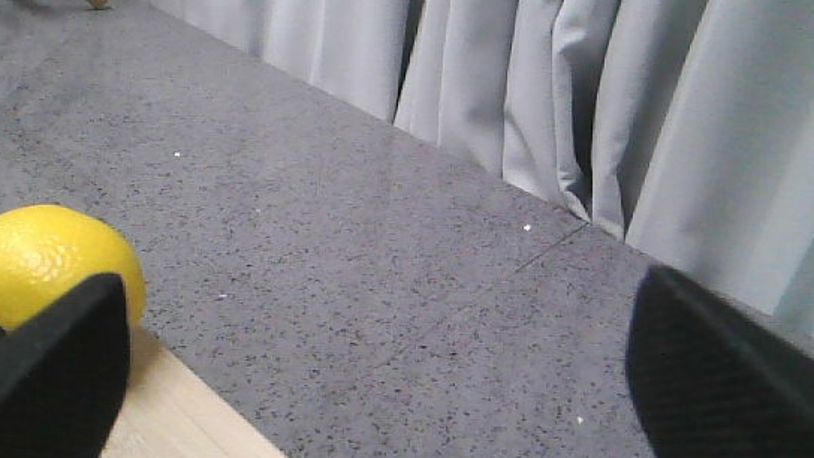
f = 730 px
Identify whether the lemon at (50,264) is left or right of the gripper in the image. left
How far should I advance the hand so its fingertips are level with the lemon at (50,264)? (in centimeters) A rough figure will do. 16
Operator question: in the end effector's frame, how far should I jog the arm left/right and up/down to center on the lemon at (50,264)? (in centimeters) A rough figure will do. 13 to the left, then 9 down
